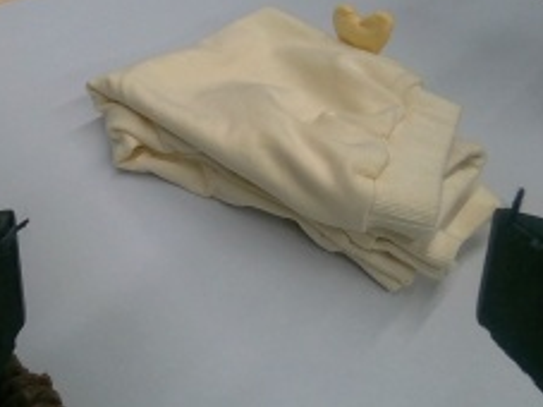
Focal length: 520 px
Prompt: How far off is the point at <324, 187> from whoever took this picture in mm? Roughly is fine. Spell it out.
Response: Two hundred thirty-one millimetres.

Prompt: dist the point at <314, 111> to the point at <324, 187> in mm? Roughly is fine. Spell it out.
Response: Seventy-seven millimetres.

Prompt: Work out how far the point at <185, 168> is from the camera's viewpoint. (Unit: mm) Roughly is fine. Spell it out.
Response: Two hundred seventy-seven millimetres.

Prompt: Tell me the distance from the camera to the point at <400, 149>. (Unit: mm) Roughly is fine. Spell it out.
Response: Two hundred fifty-eight millimetres.

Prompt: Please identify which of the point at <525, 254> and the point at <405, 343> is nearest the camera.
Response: The point at <525, 254>.

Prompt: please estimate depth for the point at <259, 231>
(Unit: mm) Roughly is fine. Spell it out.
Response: Two hundred seventy-three millimetres.

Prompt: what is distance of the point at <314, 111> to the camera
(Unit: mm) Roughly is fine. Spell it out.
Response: Two hundred ninety-four millimetres.

